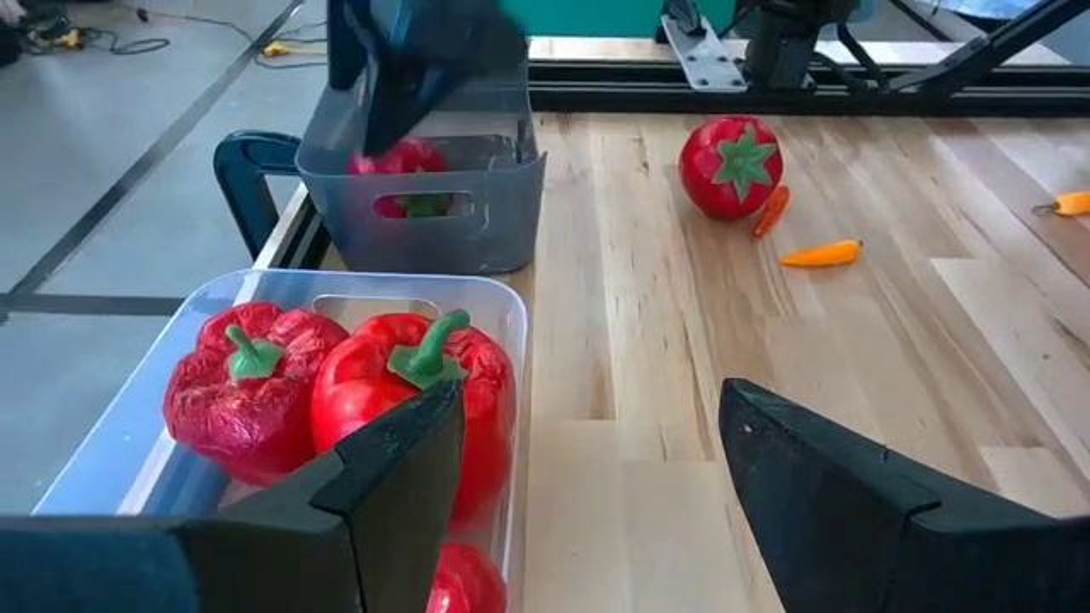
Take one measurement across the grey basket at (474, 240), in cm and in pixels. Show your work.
True size ≈ 12.6 cm
Edges: (310, 192), (544, 166)
Apparent size = √((544 - 310)² + (192 - 166)²) = 235 px
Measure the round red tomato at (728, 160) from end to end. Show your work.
True size ≈ 6.7 cm
Edges: (709, 121), (754, 211)
Apparent size = √((754 - 709)² + (211 - 121)²) = 101 px
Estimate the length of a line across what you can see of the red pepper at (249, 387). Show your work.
True size ≈ 6.7 cm
Edges: (227, 470), (273, 304)
Apparent size = √((273 - 227)² + (470 - 304)²) = 172 px
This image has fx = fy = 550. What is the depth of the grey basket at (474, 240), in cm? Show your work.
Depth = focal length × true size / apparent size = 550 × 12.6 / 235 = 29.5 cm
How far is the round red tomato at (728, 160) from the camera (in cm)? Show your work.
Depth = focal length × true size / apparent size = 550 × 6.7 / 101 = 36.5 cm
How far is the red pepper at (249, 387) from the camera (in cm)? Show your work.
Depth = focal length × true size / apparent size = 550 × 6.7 / 172 = 21.4 cm
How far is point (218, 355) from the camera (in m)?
0.212
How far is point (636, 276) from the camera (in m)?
0.355
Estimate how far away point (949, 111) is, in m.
0.506
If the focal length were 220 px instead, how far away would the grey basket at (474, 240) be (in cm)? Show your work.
Depth = focal length × true size / apparent size = 220 × 12.6 / 235 = 11.8 cm
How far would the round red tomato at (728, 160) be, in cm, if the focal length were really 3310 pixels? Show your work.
Depth = focal length × true size / apparent size = 3310 × 6.7 / 101 = 219.6 cm
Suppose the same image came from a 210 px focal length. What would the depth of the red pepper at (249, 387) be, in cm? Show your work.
Depth = focal length × true size / apparent size = 210 × 6.7 / 172 = 8.2 cm
